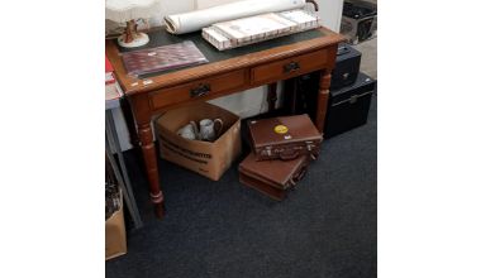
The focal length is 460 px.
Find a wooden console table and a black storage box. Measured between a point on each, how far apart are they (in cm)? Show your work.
Wooden console table: pixel (220, 81), depth ≈ 194.9 cm
Black storage box: pixel (350, 106), depth ≈ 263.8 cm
Offset across the image ≈ 72.4 cm
Depth offset = 263.8 - 194.9 = 68.9 cm
Total distance = √(offset across the image² + depth offset²) = √(72.4² + 68.9²) = 99.9 cm
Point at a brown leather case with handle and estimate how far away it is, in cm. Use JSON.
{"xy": [285, 138], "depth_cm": 226.9}
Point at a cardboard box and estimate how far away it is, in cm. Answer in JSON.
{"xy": [200, 149], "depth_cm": 227.2}
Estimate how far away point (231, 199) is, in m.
2.260
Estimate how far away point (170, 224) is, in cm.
213.3
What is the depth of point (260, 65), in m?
2.013
